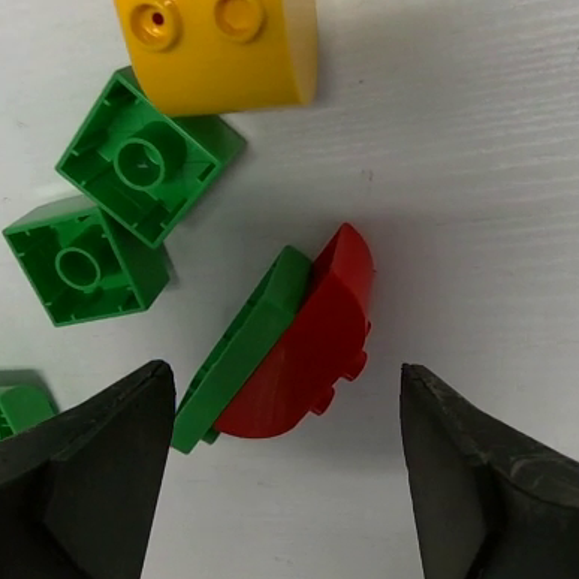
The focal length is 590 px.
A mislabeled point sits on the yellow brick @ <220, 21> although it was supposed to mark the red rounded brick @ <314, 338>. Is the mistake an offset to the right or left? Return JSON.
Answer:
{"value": "left"}
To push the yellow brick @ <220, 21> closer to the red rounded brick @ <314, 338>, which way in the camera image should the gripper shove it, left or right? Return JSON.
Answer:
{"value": "right"}
